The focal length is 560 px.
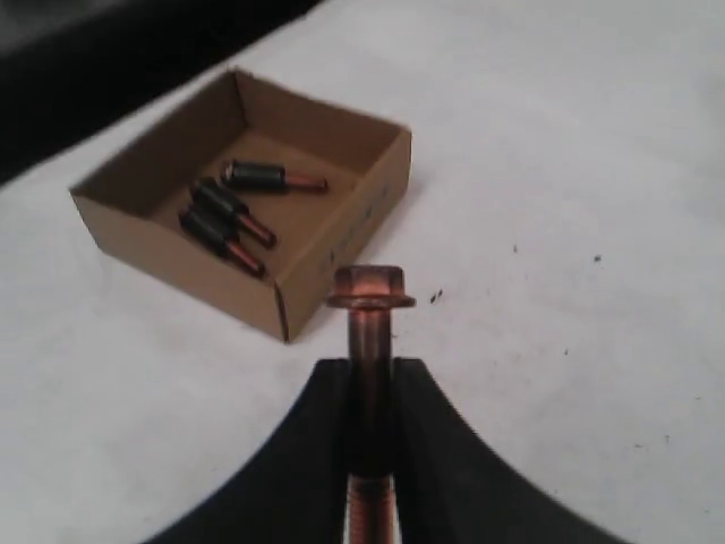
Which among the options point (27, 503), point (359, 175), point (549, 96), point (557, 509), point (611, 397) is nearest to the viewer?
point (557, 509)

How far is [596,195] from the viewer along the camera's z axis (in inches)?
15.64

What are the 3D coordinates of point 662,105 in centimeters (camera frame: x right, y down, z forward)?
(24.8, -11.8, 46.8)

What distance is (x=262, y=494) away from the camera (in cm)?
7.0

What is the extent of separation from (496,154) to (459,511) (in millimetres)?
389

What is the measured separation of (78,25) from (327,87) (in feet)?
0.67

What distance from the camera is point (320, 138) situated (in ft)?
1.35

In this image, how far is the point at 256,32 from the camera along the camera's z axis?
0.59 m

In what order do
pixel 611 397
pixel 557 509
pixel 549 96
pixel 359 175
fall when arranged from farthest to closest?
pixel 549 96, pixel 359 175, pixel 611 397, pixel 557 509

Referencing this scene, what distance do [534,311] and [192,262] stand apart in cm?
19.9

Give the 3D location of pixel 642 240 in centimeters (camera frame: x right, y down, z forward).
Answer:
(18.2, -0.5, 36.8)

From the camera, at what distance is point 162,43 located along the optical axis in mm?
510

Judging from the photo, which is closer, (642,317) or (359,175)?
(642,317)

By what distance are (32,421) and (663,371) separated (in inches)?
13.06

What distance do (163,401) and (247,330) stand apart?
58mm

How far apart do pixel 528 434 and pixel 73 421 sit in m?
0.23

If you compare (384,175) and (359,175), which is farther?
(359,175)

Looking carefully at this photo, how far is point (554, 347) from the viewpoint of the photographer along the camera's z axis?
31.4 centimetres

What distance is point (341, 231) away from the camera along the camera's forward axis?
1.060ft

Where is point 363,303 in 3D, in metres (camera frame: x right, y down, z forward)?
(0.000, 0.013, 0.128)

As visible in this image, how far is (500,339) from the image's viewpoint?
1.044 feet

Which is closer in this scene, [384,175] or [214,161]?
[384,175]

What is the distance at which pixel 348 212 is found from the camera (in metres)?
0.32
